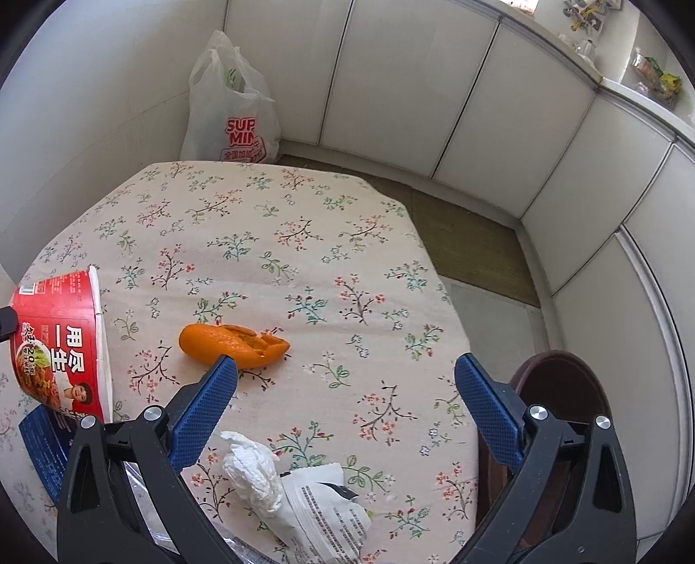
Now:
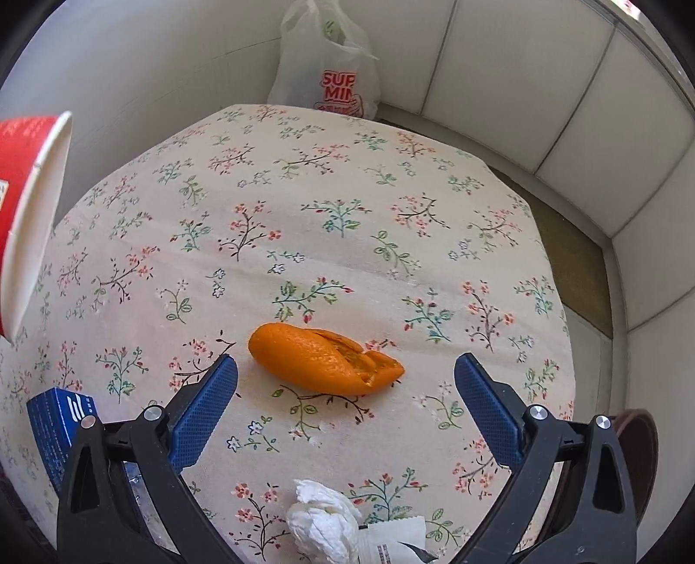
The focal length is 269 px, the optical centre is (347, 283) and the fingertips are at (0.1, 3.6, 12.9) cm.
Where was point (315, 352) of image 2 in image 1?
[221, 338]
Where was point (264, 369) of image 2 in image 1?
[192, 359]
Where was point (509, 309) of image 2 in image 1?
[380, 291]
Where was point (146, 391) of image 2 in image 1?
[114, 395]
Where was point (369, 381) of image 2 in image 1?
[262, 354]
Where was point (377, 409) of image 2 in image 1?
[277, 378]
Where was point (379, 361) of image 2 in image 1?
[270, 341]
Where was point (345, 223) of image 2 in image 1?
[240, 250]
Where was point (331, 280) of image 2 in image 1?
[232, 292]
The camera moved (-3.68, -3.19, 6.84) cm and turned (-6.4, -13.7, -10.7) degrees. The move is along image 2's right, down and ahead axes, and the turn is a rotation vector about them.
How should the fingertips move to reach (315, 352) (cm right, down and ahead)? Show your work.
Same point in image 1: (221, 338)
Lens distortion: small
Without the rotation = (221, 338) rotated by (6.4, 13.7, 10.7) degrees = (289, 288)
Parallax in y = 288 - 352 = -64 px
Pixels from centre = 288 - 283 = 5 px
Depth = (focal length · move down - pixels from centre · move ahead) / parallax = (269 · (-3.19) - 5 · 6.84) / (-64) = (-858.11 - 34.2) / (-64) = -892.31 / (-64) = 13.9 cm
Right of the camera = (x - centre x) · depth / focal length = (315 - 347) · 13.9 / 269 = -1.7 cm
Down from the camera = (y - centre y) · depth / focal length = (352 - 283) · 13.9 / 269 = 3.6 cm
Offset = (right, down, depth) - fingertips = (-1.7, 3.6, 13.9) - (0.1, 3.6, 12.9) = (-1.8, 0.0, 1.0) cm
Is that point where the fingertips would close? maybe
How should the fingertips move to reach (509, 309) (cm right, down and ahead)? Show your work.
Same point in image 1: (380, 291)
Lens distortion: too large to triangulate
Depth by eye ≈ 19.8 cm
Right of the camera ≈ 13.8 cm
Down from the camera ≈ 2.2 cm
Offset = (right, down, depth) - fingertips = (13.8, 2.2, 19.8) - (0.1, 3.6, 12.9) = (13.7, -1.4, 6.9) cm
Is that point where the fingertips would close? no
